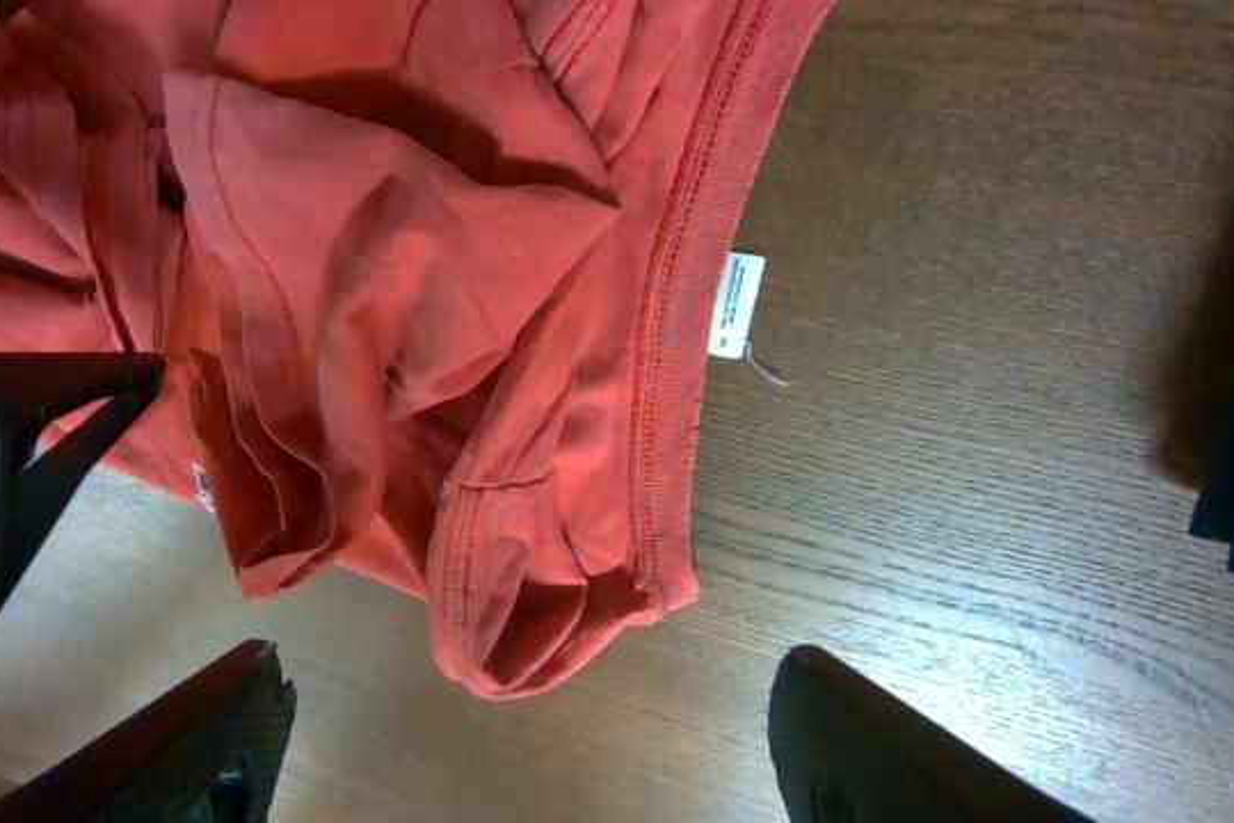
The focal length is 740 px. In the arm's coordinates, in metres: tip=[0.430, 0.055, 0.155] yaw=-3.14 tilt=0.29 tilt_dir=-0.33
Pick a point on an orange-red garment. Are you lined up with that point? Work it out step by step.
Orange-red garment: at (380, 202)
Spot straight below the gripper: (666, 359)
Offset right in the picture ≈ -0.075 m
Offset up in the picture ≈ 0.051 m
Picture right, in the arm's axes = (cos(yaw), sin(yaw)) = (cos(-3.14), sin(-3.14)) = (-1.000, -0.002)
Picture up, in the arm's axes = (-sin(yaw), cos(yaw)) = (0.002, -1.000)
Move = offset right × picture right + offset up × picture up = -0.075 × (-1.000, -0.002) + 0.051 × (0.002, -1.000) = (0.075, -0.051) m
Goal = tip + move = (0.430, 0.055) + (0.075, -0.051) = (0.505, 0.004) m
Length of the move = √(0.075² + (-0.051)²) = 0.091 m
Lined up (within 0.02 m)? 0.091 ≥ 0.02, so no
